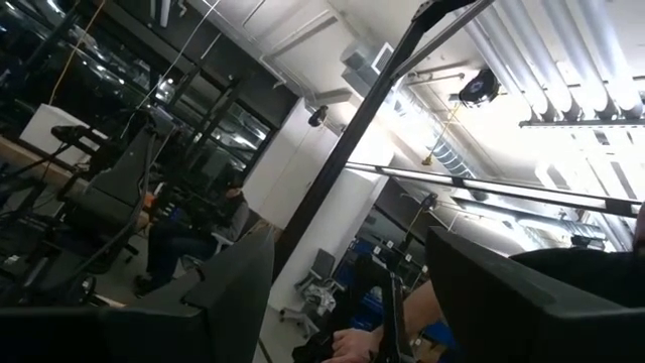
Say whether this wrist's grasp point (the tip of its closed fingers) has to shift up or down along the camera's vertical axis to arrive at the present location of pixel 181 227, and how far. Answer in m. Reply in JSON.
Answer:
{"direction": "down", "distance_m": 0.346}

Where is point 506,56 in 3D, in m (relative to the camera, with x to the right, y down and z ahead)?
(1.020, -0.715, 1.814)

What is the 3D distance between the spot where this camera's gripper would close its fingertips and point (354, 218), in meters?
4.755

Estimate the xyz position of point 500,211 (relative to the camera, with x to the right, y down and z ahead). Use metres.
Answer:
(2.069, 0.313, 3.818)

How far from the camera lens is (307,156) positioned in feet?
16.017

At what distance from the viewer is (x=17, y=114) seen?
3375mm

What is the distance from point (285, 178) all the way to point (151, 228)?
2.225 meters

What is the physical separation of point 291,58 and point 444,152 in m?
2.331

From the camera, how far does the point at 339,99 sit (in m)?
4.116

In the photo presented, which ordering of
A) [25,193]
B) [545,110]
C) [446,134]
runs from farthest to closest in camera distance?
1. [446,134]
2. [25,193]
3. [545,110]

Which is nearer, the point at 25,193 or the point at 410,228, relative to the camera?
the point at 25,193

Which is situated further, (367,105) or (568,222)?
(568,222)

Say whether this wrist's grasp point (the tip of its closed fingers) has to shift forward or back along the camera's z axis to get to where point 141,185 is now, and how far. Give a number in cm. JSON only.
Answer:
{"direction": "forward", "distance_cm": 36.5}

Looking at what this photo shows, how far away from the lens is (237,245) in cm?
8.9

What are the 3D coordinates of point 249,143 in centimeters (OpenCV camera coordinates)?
(-109.7, -59.9, 478.1)

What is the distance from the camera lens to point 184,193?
2.244 meters

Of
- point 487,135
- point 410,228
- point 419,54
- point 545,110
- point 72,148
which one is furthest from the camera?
point 410,228

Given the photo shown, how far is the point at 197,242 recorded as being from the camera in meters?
2.797

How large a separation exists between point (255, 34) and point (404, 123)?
2299mm

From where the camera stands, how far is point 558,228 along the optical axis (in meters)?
3.258

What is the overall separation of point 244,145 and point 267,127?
439 mm

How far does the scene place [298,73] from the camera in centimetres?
455.0

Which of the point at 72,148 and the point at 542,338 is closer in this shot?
the point at 542,338

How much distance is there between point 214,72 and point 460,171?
3543 mm

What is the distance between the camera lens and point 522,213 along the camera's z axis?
359.7 cm

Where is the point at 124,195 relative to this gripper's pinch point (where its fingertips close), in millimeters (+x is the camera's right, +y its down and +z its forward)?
(-285, -5, 336)

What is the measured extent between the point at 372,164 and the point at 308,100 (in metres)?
1.625
